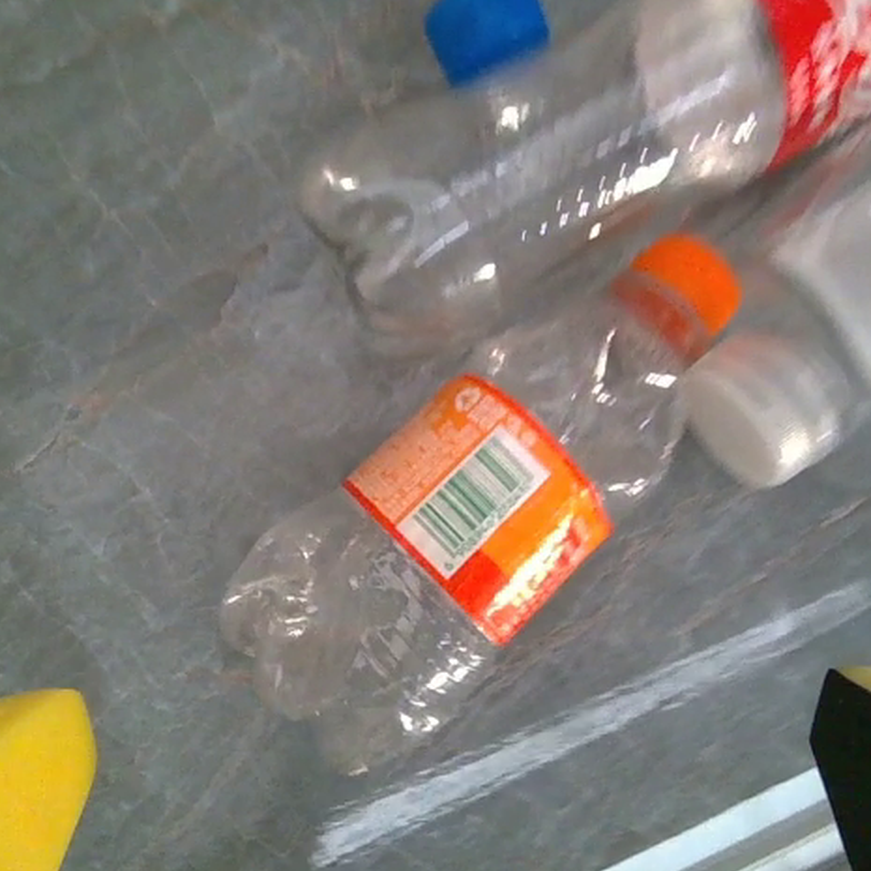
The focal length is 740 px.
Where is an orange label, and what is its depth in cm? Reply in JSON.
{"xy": [472, 487], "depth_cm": 16.2}
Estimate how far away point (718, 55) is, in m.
0.18
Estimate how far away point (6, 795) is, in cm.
7.9
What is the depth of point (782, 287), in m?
0.19
